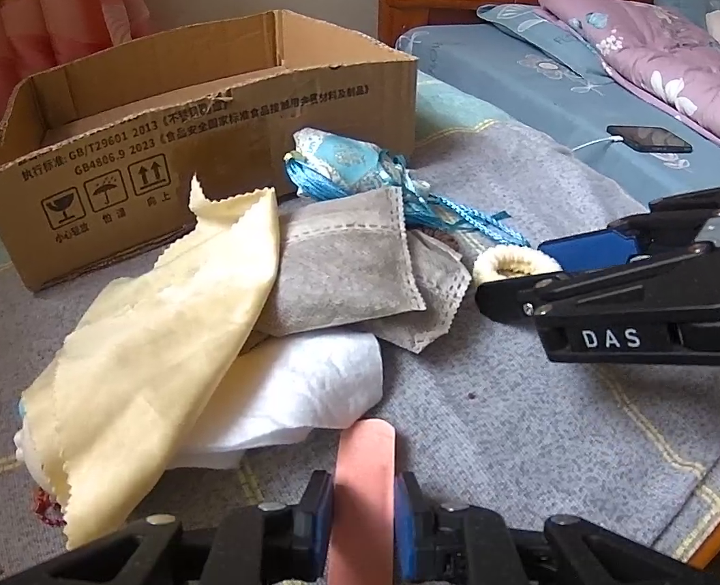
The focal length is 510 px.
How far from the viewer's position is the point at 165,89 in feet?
1.42

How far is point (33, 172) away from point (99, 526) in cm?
17.4

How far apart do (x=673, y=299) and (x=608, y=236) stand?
95mm

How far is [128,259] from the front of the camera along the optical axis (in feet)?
0.85

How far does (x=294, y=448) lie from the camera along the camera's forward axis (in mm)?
176

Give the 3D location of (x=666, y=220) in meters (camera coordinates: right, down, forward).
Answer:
(0.138, -0.037, 0.200)

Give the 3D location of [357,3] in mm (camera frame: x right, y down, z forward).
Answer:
(-9, -805, 1240)

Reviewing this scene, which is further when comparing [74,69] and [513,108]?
[513,108]

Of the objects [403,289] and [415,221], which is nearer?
[403,289]

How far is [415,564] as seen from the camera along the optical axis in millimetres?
93

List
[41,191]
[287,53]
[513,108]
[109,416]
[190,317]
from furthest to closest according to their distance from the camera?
1. [513,108]
2. [287,53]
3. [41,191]
4. [190,317]
5. [109,416]

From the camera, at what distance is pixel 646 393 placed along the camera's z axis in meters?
0.19

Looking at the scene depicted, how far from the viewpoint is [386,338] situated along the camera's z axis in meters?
0.20

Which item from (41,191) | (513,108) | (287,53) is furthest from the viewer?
(513,108)

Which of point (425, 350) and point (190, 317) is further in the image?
point (425, 350)

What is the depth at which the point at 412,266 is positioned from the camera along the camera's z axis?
0.686 feet

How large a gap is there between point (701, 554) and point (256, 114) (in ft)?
0.93

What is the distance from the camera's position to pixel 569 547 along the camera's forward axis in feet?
0.25

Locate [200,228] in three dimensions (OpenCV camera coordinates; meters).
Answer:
(-0.076, -0.032, 0.234)

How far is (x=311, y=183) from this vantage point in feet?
0.77

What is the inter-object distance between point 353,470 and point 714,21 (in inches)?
73.08

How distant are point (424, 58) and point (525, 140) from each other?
32.09 inches

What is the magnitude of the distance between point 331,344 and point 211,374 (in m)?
0.05
